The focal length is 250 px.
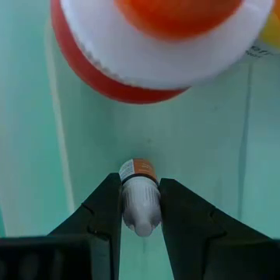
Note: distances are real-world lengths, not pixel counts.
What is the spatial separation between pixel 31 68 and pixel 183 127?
81 millimetres

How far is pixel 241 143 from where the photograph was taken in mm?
139

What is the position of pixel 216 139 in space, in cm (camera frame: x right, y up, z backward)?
(4.0, 0.0, -13.7)

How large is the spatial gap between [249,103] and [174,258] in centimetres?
8.9

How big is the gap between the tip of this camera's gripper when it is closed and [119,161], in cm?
2.6

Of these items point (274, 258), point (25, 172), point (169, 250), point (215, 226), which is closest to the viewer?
point (274, 258)

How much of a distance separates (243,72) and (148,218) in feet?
0.296

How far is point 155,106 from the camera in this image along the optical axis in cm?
12.9

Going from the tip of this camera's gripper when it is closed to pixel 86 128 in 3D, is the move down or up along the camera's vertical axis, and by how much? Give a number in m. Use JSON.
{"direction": "up", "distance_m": 0.026}

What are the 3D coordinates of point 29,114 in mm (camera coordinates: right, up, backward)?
(-55, 13, -121)

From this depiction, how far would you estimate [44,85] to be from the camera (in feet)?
0.391

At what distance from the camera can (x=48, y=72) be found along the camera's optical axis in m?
0.118

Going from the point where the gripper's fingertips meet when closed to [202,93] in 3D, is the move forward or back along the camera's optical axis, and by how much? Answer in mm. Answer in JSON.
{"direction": "forward", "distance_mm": 22}

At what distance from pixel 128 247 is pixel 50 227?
44 mm

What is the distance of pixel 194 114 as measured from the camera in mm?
133

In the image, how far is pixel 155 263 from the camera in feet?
0.476

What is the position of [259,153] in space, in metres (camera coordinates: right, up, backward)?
(0.064, -0.007, -0.142)

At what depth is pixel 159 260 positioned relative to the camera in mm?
145

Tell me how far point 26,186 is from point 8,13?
0.277ft

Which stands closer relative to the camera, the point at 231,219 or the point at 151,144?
the point at 231,219

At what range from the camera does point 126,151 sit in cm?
13.1

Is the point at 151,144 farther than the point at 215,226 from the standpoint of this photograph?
Yes

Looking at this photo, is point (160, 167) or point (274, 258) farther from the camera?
point (160, 167)

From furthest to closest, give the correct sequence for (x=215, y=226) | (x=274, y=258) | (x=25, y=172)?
1. (x=25, y=172)
2. (x=215, y=226)
3. (x=274, y=258)

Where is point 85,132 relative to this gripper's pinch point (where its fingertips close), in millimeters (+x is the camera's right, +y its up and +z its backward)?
(-29, 24, -16)

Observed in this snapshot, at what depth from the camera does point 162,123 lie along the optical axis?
13.1cm
